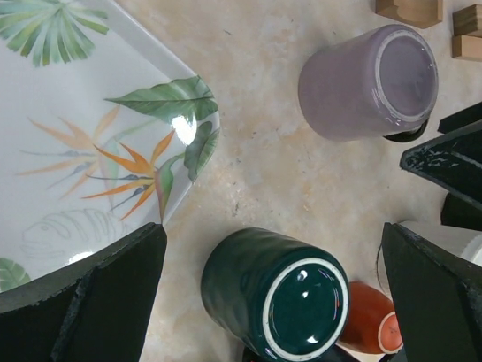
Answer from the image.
**Question:** Suppose a radar at the camera lens pinged once. Would the echo off the dark green mug arrive after the echo off the small wooden block located at (x=478, y=19)?
a) yes
b) no
**Answer:** b)

**Question:** Seen from in front of a backlit sign showing this photo, does the small wooden block located at (x=478, y=19) appear to the right or left of the dark green mug?
a) left
b) right
**Answer:** b)

**Question:** Assuming they are the same real size, which would fill less of this camera's frame, the dark green mug or the small wooden block located at (x=478, y=19)?
a) the small wooden block
b) the dark green mug
**Answer:** a)

**Question:** From which side of the photo should a sideways-moving cover start so that the small wooden block located at (x=478, y=19) stays visible longer than the dark green mug, left or right?
a) right
b) left
**Answer:** b)

**Question:** If only the left half of the picture were kept, would the part of the tray located at (x=56, y=117) be cropped out?
a) no
b) yes
**Answer:** a)

**Question:** To centre the tray located at (x=56, y=117), which direction would be productive to pan, right or left?
a) left
b) right
**Answer:** a)

